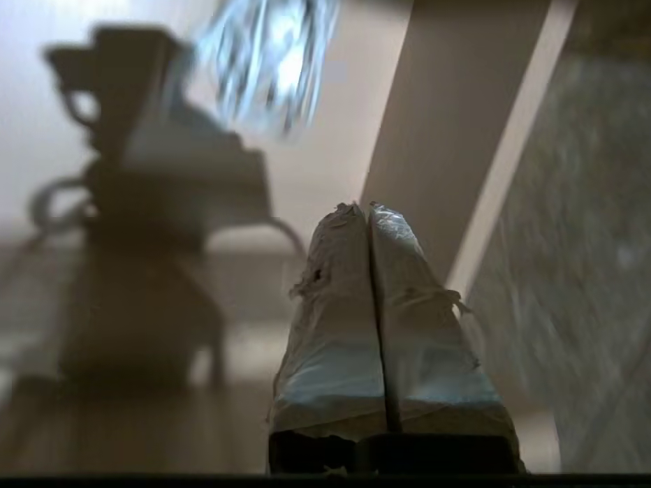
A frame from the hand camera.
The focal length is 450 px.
Q1. Depth of the surface at column 291, row 169 from the viewer? Measure in centimeters.
A1. approximately 34.5 cm

Q2. Range to the surface at column 358, row 181? Measure in centimeters.
A2. approximately 36.9 cm

Q3. Depth estimate for the surface at column 304, row 192, please. Measure in centimeters.
A3. approximately 35.8 cm

Q4. Can you tell how far the surface at column 221, row 158 is from the camera? Measure in centimeters.
A4. approximately 32.3 cm

Q5. the surface at column 278, row 202 vs the surface at column 31, row 54, which is further away
A5. the surface at column 278, row 202

Q6. The surface at column 290, row 176 — depth? Measure in centimeters.
A6. approximately 34.8 cm

Q7. If I drew a straight line from the surface at column 31, row 54 to the surface at column 304, row 192, how long would it be? Measure in centimeters.
A7. approximately 19.5 cm

